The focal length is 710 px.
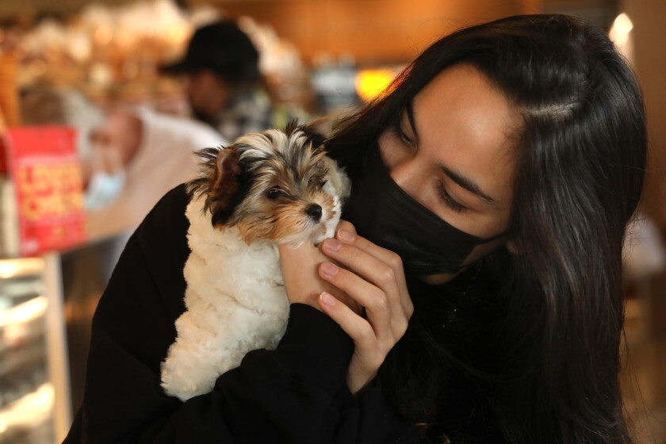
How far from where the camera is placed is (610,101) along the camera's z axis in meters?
1.37

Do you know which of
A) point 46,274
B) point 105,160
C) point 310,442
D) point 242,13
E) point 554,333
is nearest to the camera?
point 310,442

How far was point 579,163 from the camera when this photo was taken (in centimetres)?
137

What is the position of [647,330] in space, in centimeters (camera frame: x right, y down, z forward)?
(275, 95, 620)

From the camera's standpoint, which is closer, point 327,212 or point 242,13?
point 327,212

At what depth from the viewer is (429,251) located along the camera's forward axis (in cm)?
144

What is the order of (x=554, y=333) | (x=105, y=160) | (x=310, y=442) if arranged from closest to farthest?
1. (x=310, y=442)
2. (x=554, y=333)
3. (x=105, y=160)

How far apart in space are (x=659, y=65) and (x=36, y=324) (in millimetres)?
6199

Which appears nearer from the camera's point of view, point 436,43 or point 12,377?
point 436,43

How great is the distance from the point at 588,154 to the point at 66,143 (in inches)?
72.1

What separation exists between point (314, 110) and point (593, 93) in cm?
783

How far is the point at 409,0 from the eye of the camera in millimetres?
10500

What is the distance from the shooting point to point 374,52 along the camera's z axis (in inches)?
429

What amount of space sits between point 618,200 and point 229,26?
312 cm

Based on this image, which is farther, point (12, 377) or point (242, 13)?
point (242, 13)

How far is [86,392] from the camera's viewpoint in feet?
4.04

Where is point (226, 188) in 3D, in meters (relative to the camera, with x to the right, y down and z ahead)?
(-0.19, -0.06, 1.28)

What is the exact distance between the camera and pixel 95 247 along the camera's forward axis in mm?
2381

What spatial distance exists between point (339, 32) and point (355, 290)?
1007 cm

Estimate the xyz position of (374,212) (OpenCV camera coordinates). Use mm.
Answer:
(82, -18, 1386)

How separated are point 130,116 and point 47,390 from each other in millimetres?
1852

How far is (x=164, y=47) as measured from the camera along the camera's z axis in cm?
539

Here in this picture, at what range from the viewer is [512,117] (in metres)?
1.31
